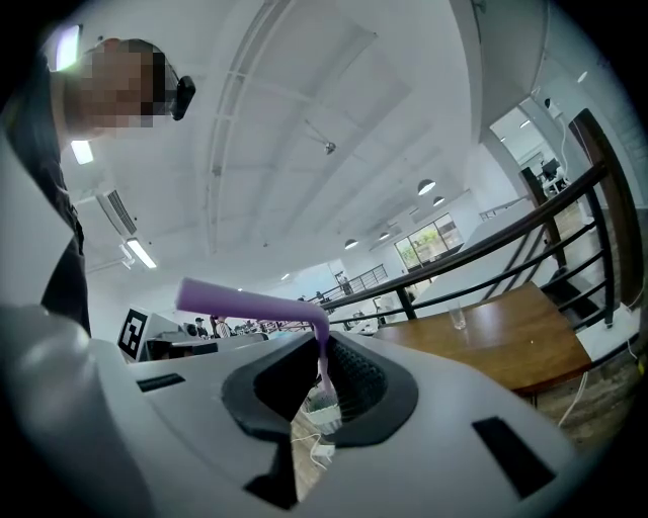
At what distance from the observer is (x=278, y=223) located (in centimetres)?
490.8

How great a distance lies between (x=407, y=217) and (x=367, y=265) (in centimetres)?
305.4

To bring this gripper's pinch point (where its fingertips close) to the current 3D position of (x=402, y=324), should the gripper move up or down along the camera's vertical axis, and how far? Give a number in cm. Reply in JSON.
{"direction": "down", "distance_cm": 42.4}

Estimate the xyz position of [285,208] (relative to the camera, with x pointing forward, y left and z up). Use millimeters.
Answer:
(4423, 1128, 1466)

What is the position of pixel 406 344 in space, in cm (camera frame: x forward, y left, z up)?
(70.9, -46.2, -47.9)

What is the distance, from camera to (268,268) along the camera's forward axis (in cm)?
546.5

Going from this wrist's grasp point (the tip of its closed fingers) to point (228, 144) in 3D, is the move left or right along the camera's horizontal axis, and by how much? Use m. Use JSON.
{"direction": "left", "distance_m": 1.372}

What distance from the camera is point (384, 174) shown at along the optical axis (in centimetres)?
448.9

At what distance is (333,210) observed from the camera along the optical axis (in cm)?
554.4

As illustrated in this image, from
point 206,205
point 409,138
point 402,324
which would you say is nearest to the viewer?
point 402,324

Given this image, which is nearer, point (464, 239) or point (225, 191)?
point (225, 191)

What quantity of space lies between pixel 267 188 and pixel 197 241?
7.712ft

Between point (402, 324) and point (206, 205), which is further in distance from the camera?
point (206, 205)

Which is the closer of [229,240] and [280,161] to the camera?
[280,161]

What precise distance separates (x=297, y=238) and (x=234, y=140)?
14.117 ft

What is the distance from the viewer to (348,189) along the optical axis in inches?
185.56

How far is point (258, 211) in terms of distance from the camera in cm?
397.7

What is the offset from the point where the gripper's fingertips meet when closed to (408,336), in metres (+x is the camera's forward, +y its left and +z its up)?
(0.666, -0.516, -0.415)

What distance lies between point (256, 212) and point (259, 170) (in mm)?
1437

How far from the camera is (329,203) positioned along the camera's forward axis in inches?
198.51

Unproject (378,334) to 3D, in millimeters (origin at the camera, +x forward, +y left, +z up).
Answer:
(987, -399, -552)

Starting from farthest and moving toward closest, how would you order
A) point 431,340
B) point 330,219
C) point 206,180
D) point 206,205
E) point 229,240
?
point 330,219 > point 229,240 > point 206,205 > point 206,180 > point 431,340

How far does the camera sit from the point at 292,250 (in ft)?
19.373

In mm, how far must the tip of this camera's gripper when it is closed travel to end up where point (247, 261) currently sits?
5637

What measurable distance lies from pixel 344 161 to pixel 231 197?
9.467 ft

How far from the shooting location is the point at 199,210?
2.580m

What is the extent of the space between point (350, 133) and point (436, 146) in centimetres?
317.5
